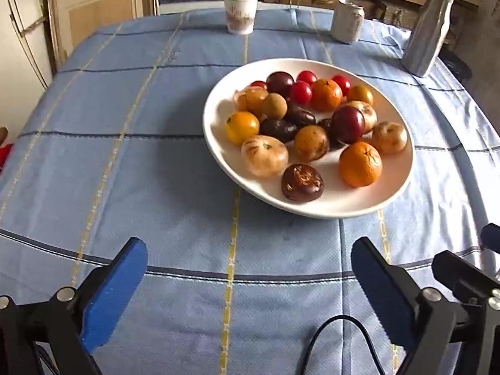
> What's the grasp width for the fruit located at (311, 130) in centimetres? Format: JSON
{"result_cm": 3.7}
